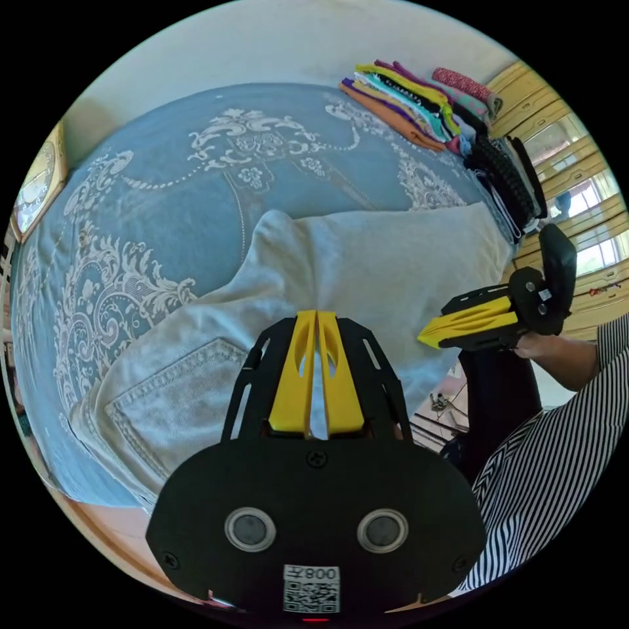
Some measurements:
For this image, determine the depth of the point at (x=288, y=234). I need it in meters. No need to be exact. Number only.

0.27

Between the point at (x=212, y=171) and the point at (x=329, y=157), how far is it? I need it in meters. No need to be exact. Number only.

0.29

Give the depth of the point at (x=212, y=171) relative to the camera. I need it in meters. No need to be exact. Number only.

0.29

I need the actual distance from the point at (x=288, y=234) to the point at (x=183, y=232), not the on-screen one. I need it in meters. No need to be exact. Number only.

0.20

How far apart, point to point, are the point at (x=273, y=221) and the point at (x=400, y=293)? I need it in meters. No need to be exact. Number only.

0.26

what depth is the point at (x=301, y=192) at
I need it in meters. No need to be exact. Number only.

0.33

The point at (x=183, y=232) — depth? I need it in meters. No need to be exact. Number only.

0.26

Which sits in front relative to the camera, the point at (x=273, y=221) or the point at (x=400, y=293)?

point at (x=273, y=221)

